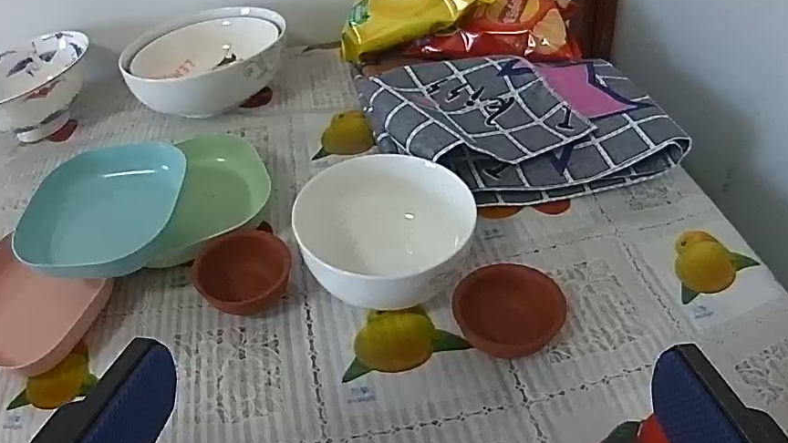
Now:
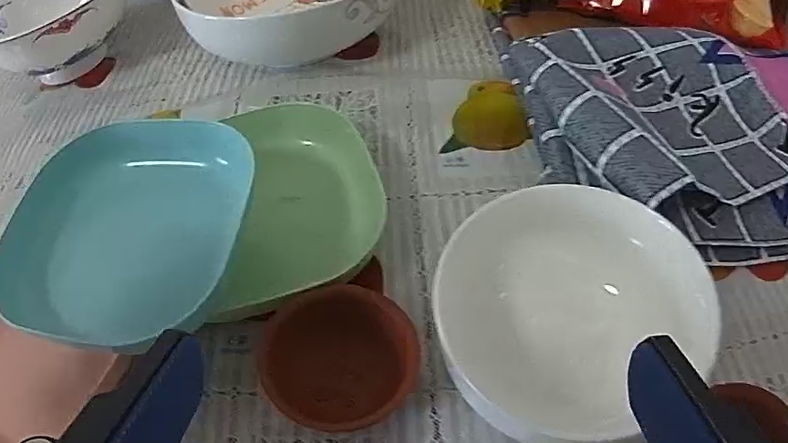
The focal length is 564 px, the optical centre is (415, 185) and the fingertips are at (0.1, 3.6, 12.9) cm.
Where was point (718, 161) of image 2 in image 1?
[505, 138]
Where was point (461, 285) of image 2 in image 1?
[310, 218]
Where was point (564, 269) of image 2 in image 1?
[380, 209]
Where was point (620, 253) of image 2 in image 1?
[415, 193]
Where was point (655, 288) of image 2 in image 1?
[436, 209]
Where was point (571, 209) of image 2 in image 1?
[381, 170]
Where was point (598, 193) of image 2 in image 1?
[397, 157]
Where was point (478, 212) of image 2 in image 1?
[318, 176]
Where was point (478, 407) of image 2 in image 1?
[328, 286]
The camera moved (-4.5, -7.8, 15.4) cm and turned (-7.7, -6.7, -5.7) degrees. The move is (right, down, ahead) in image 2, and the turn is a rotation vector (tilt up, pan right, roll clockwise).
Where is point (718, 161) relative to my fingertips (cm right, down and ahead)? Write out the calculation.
Match in image 1: (505, 138)
Lens distortion: too large to triangulate
Depth ≈ 30.8 cm
Right of the camera ≈ 18.4 cm
Down from the camera ≈ -1.5 cm
Offset = (right, down, depth) - fingertips = (18.4, -1.5, 30.8) - (0.1, 3.6, 12.9) = (18.3, -5.1, 17.9) cm
Would closing now pinch that exact spot? no
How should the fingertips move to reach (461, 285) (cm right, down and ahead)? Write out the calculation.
Match in image 1: (310, 218)
Lens distortion: small
With the camera's turn undone = (310, 218) rotated by (7.7, 6.7, 5.7) degrees = (378, 135)
Disparity in y = 135 - 285 = -150 px
Pixels from centre = 135 - 185 = -50 px
Depth = (focal length × move down - pixels from centre × move ahead) / disparity = (564 × (-7.8) - (-50) × 15.4) / (-150) = (-4399.2 - (-770)) / (-150) = -3629.2 / (-150) = 24.2 cm
Right of the camera = (x - centre x) × depth / focal length = (461 - 415) × 24.2 / 564 = 2.0 cm
Down from the camera = (y - centre y) × depth / focal length = (285 - 185) × 24.2 / 564 = 4.3 cm
Offset = (right, down, depth) - fingertips = (2.0, 4.3, 24.2) - (0.1, 3.6, 12.9) = (1.9, 0.7, 11.3) cm
Would closing now pinch that exact spot? no
